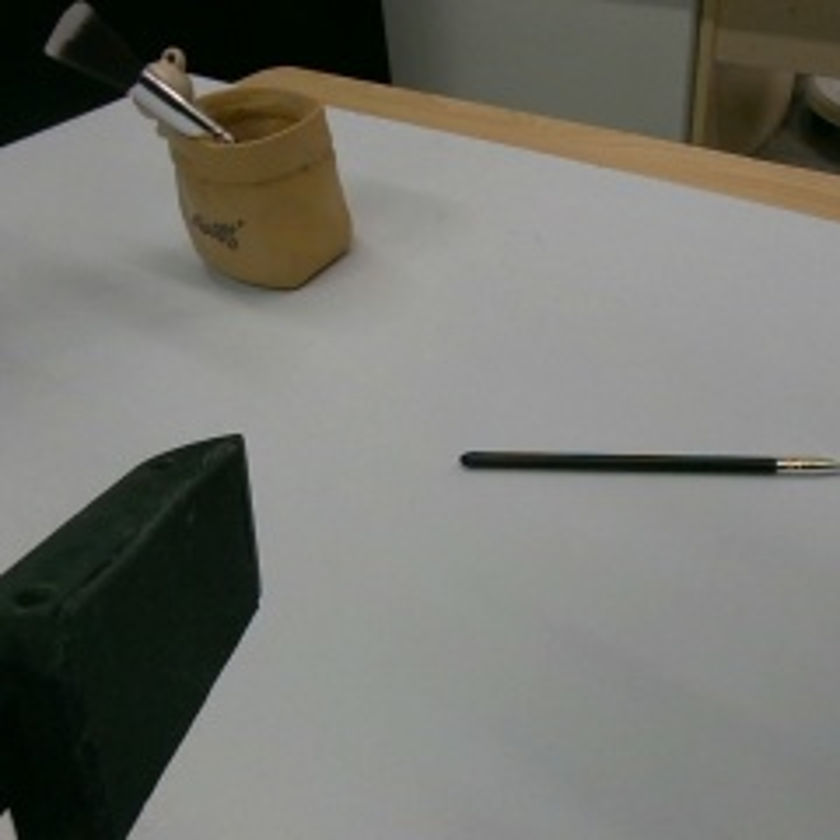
Suppose a robot must pull the tan cup, not push it, so it ends up further off-centre in the image. Which side of the tan cup should the gripper hold, left or right? Answer: Left.
If a spotlight crossed the photo starting at the right edge, would it light the tan cup after or before lighting the centre? Answer: After.
